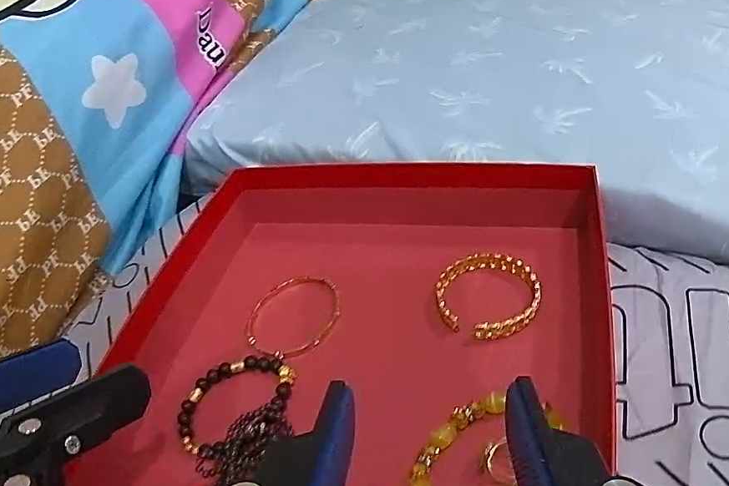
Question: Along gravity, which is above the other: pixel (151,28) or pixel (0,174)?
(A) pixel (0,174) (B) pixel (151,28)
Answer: B

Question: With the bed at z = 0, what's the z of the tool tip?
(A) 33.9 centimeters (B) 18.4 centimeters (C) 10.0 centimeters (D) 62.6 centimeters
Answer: C

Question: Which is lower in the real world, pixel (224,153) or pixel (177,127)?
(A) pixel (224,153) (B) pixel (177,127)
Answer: A

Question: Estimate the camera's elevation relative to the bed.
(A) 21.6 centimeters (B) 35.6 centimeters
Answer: A

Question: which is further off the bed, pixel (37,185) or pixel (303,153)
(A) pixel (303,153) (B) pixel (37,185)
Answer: B

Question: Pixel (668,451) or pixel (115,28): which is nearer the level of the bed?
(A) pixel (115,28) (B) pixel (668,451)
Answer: B

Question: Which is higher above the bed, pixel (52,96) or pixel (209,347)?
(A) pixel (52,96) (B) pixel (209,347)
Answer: A

